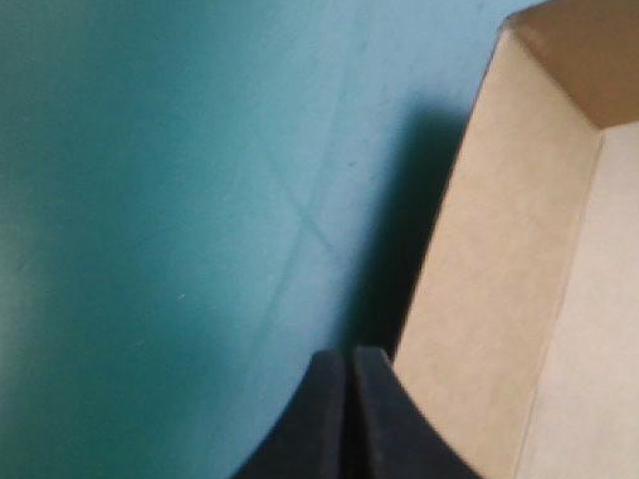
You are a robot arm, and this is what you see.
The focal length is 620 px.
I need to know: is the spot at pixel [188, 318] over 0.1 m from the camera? yep
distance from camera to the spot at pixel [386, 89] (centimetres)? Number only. 29.2
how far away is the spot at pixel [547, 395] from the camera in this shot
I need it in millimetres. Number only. 295
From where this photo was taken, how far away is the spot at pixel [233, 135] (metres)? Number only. 0.271
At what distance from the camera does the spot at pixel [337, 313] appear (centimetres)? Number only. 27.5
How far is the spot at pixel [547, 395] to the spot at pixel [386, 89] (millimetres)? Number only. 164
